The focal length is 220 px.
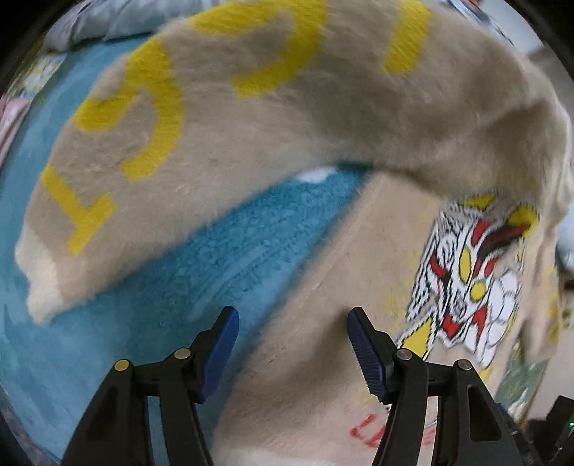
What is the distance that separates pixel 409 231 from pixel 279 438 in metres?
0.174

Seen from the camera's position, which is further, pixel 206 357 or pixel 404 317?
pixel 404 317

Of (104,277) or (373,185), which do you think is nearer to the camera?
(104,277)

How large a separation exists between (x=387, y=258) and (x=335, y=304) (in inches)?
1.90

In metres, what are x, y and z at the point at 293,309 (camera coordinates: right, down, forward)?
(0.002, 0.034, 0.126)

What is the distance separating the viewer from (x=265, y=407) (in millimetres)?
113

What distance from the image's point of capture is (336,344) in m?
0.126

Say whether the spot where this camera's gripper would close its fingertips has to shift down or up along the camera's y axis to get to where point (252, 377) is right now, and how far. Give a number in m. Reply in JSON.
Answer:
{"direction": "down", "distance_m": 0.041}

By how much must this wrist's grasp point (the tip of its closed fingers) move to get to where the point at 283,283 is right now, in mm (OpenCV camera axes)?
(-4, -16, -2)

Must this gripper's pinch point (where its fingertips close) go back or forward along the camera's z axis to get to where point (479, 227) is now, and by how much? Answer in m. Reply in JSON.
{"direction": "forward", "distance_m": 0.030}

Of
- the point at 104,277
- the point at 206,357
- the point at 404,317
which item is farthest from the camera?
the point at 404,317

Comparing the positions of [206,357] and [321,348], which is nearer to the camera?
[206,357]

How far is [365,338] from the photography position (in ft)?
0.293

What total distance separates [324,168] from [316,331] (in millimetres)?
106

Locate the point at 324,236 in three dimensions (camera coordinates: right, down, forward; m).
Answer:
(0.021, -0.009, 0.135)

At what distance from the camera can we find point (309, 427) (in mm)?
114

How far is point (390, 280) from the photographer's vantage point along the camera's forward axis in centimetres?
13.8

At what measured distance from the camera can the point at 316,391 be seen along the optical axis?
120 mm

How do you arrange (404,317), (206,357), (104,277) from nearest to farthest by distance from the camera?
(206,357)
(104,277)
(404,317)

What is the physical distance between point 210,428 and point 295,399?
64 millimetres

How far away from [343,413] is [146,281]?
6.17 inches

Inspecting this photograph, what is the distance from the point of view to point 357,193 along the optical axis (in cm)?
14.2

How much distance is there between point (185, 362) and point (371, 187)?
0.149 m

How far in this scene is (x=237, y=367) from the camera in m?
0.116

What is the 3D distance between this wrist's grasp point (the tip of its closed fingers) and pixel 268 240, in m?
0.043

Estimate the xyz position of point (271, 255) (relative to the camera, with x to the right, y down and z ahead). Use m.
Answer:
(-0.011, 0.002, 0.129)

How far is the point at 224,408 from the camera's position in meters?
0.110
